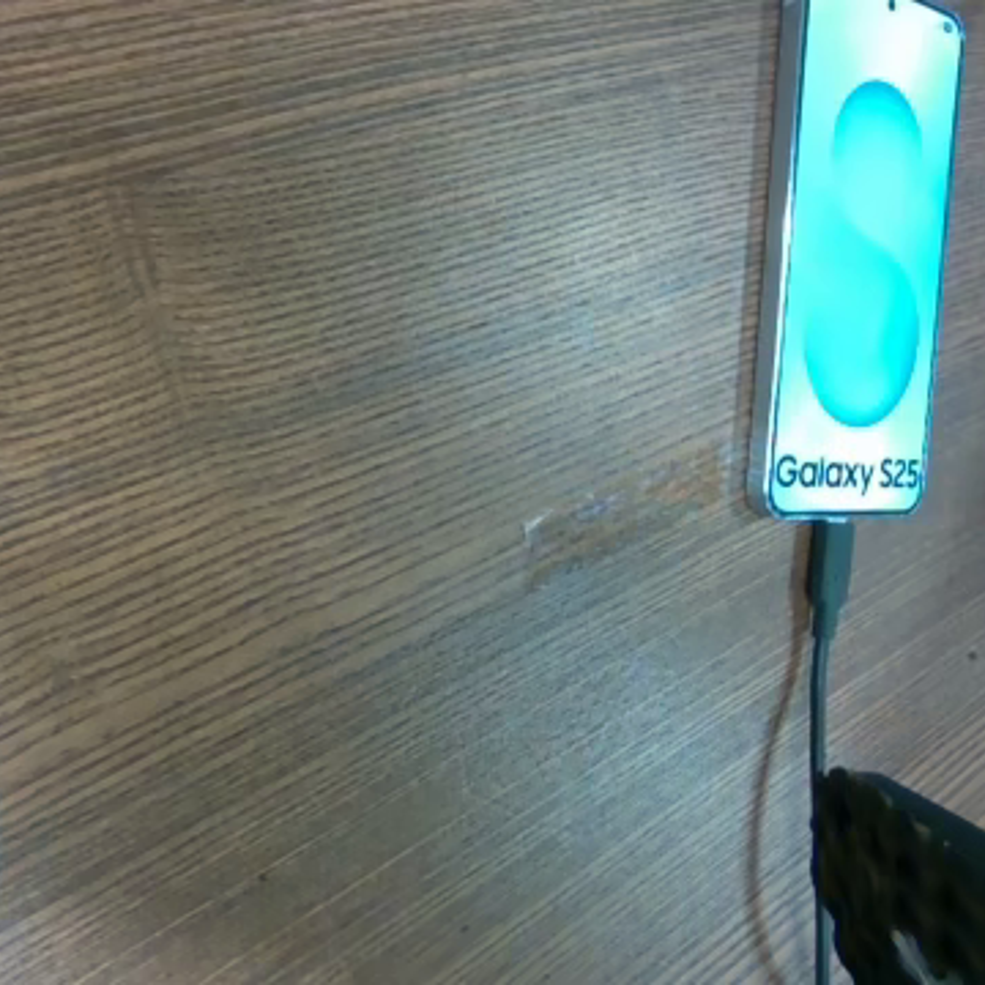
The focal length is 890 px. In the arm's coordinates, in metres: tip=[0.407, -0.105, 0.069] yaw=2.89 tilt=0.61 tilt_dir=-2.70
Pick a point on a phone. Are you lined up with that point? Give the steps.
Phone: at (871, 53)
Going straight down, the gripper lands at: (206, 643)
Offset right in the image ≈ 0.175 m
Offset up in the image ≈ 0.142 m
Image right, in the arm's axes = (cos(yaw), sin(yaw)) = (cos(2.89), sin(2.89)) = (-0.969, 0.249)
Image up, in the arm's axes = (-sin(yaw), cos(yaw)) = (-0.249, -0.969)
Move = offset right × image right + offset up × image up = 0.175 × (-0.969, 0.249) + 0.142 × (-0.249, -0.969) = (-0.205, -0.094) m
Target = tip + move = (0.407, -0.105) + (-0.205, -0.094) = (0.202, -0.199) m
Length of the move = √((-0.205)² + (-0.094)²) = 0.226 m
Lined up (within 0.02 m)? 0.226 ≥ 0.02, so no
